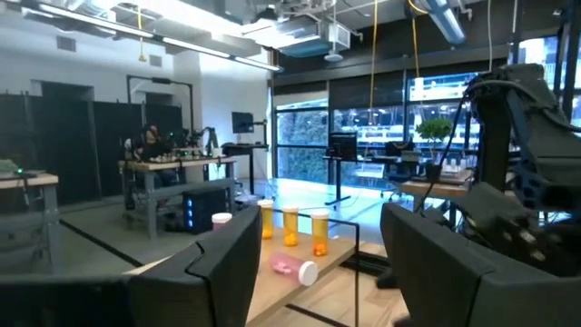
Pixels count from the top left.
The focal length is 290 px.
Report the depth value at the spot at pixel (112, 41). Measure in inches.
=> 155.1 inches
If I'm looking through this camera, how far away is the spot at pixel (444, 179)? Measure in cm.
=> 188.5 centimeters
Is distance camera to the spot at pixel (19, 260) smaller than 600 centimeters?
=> Yep
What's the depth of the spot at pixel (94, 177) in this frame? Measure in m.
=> 3.751 meters
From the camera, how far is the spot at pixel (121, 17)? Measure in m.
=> 3.572 meters
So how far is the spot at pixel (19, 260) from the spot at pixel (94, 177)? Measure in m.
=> 1.367 meters
